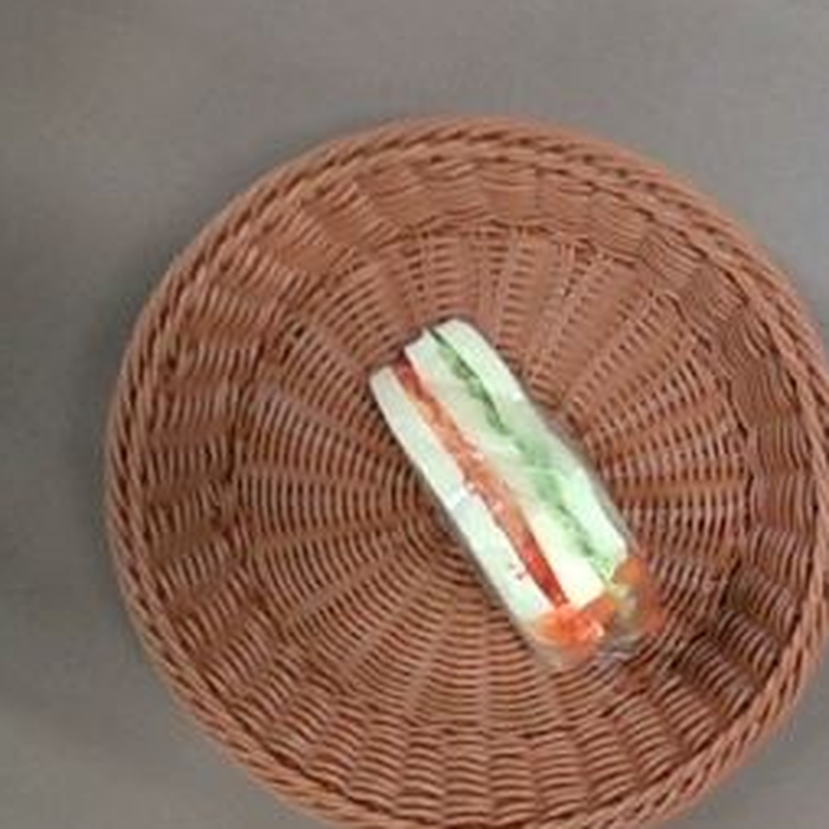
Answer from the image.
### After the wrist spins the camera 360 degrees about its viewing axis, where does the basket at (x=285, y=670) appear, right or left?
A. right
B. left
B.

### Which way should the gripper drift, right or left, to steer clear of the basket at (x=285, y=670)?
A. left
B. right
B.

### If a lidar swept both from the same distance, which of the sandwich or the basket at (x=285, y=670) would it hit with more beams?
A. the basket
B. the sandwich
A.

